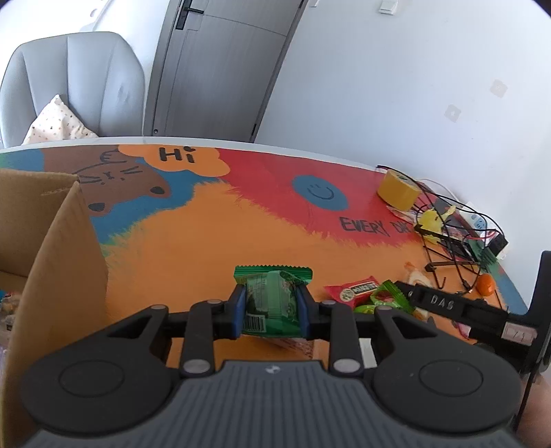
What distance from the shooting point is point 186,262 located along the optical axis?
8.52 inches

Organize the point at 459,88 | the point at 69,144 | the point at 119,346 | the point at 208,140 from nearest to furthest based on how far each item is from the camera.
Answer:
the point at 119,346
the point at 69,144
the point at 208,140
the point at 459,88

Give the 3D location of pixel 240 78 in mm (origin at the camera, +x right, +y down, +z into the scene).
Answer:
(-221, -1091, 1607)

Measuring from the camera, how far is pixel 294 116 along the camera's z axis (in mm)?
1492

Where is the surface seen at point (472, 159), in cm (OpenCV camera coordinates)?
(63.0, -22.2, 59.9)

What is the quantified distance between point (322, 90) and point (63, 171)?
1.33m

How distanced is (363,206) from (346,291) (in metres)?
0.22

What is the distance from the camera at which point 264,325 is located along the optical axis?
13.0 cm

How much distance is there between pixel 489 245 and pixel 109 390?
0.76 metres

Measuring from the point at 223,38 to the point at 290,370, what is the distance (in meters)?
1.86

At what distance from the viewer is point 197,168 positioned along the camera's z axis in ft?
1.09

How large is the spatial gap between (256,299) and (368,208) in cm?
33.6

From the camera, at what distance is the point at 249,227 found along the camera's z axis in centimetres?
27.7

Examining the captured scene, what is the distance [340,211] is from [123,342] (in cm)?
34.6

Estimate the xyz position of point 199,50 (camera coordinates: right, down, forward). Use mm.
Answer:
(-477, -1186, 1346)

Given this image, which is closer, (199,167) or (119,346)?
(119,346)

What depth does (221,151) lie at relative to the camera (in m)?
0.39

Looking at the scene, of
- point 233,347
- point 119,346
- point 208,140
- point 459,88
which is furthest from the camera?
point 459,88

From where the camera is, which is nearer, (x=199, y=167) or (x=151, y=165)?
(x=151, y=165)

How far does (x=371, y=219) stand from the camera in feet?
1.27

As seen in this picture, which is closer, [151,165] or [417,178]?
[151,165]

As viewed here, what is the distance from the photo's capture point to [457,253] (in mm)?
414

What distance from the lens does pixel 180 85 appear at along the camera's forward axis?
4.863 feet
